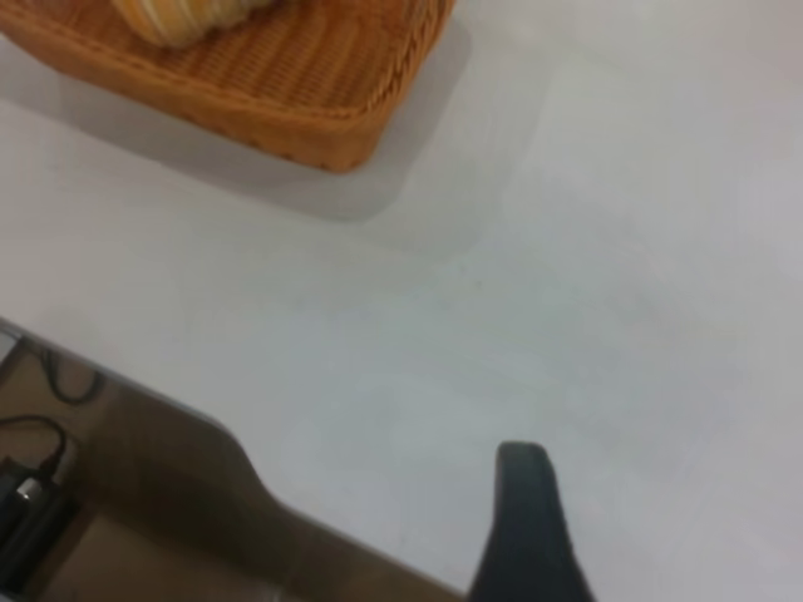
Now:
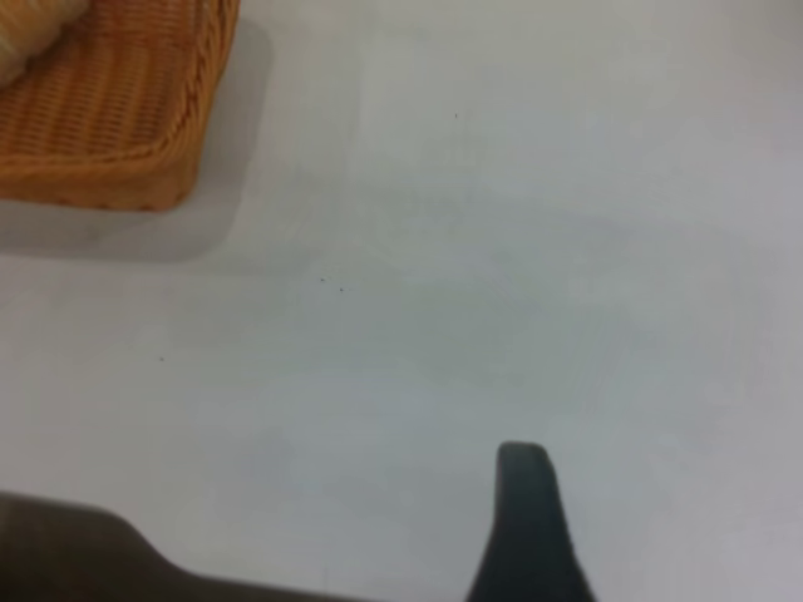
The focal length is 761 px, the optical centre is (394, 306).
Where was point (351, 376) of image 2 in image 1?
[470, 370]
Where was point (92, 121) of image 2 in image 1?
[295, 78]
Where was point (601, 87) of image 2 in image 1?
[787, 156]
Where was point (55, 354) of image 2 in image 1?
[212, 277]
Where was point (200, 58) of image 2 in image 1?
[412, 41]
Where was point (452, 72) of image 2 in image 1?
[639, 107]
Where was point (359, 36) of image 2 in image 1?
[556, 54]
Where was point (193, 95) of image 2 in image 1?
[398, 74]
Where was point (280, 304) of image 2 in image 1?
[420, 285]
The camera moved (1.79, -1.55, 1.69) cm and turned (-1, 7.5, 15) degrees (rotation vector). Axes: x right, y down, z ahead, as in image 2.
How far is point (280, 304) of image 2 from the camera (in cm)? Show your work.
In image 1: (420, 285)
Lens distortion: small
With the camera's turn undone = (420, 285) rotated by (1, -7.5, -15) degrees = (313, 279)
Disparity in x = 313 - 280 = 33 px
Pixels from centre = 313 - 394 = -81 px
Depth = (focal length · move right - pixels from centre · move ahead) / disparity = (761 · 1.79 - (-81) · 1.69) / 33 = (1362.19 - (-136.89)) / 33 = 1499.08 / 33 = 45.4 cm
